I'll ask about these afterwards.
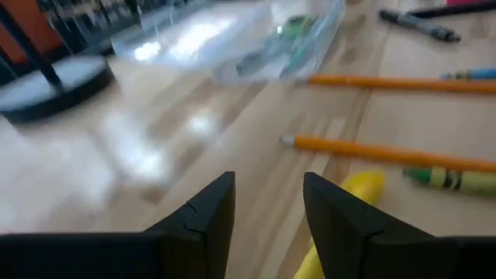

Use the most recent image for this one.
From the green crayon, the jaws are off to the left as seen in the photo.
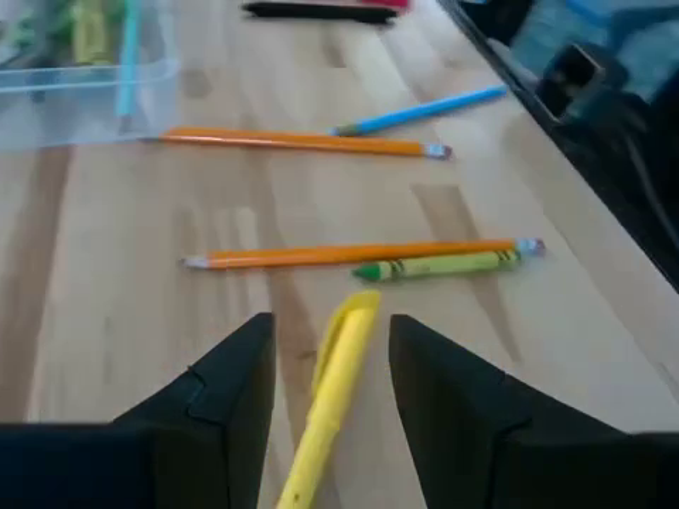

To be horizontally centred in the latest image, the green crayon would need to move left.
